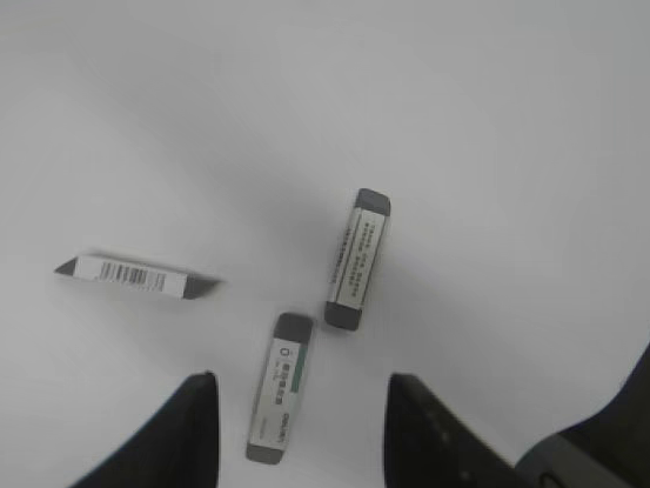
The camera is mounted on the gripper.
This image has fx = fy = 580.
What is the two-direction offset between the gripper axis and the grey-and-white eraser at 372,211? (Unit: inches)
Right by 1.3 inches, then up by 0.1 inches.
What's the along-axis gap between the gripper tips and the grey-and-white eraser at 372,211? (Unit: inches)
~6.1 inches.
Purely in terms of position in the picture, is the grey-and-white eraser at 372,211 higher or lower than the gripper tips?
Higher.
